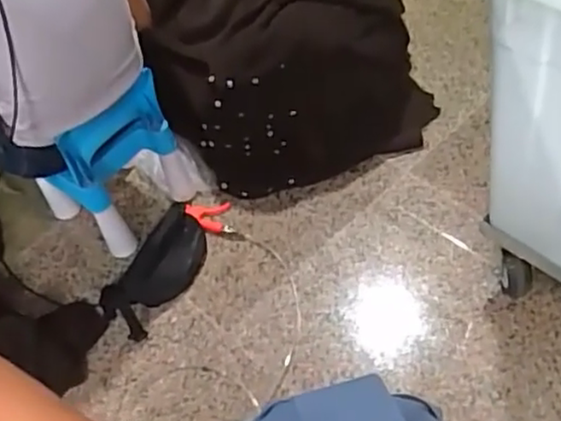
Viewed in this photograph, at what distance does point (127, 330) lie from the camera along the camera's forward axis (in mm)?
1418

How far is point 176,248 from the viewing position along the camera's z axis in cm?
150.1

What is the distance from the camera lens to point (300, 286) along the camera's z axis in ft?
4.727

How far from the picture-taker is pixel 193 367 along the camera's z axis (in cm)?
135.6

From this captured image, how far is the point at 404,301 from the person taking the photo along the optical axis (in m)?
1.381

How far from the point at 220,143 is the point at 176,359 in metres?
0.531

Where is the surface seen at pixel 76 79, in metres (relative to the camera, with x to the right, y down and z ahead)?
(-0.356, -0.230, 1.203)

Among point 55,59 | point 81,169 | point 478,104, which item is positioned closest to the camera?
point 55,59

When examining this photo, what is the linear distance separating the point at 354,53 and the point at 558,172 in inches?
22.19

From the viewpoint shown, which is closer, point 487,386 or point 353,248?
point 487,386

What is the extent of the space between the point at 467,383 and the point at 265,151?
2.433 ft

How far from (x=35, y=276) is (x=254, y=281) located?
20.25 inches

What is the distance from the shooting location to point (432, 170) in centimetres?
161.7

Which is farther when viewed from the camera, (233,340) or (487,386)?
(233,340)

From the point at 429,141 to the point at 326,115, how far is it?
12.60 inches

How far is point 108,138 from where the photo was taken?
1.399 meters

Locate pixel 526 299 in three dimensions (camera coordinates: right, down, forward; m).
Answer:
(0.520, 0.188, 1.328)

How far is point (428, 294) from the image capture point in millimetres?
1388

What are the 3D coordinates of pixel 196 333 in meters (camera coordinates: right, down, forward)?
(-0.176, 0.265, 1.409)

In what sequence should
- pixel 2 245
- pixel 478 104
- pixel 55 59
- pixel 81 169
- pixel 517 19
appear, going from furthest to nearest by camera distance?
pixel 478 104 → pixel 2 245 → pixel 81 169 → pixel 55 59 → pixel 517 19

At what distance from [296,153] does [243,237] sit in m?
0.263

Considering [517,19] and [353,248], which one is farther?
[353,248]

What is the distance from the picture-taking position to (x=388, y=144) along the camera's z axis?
1.649m
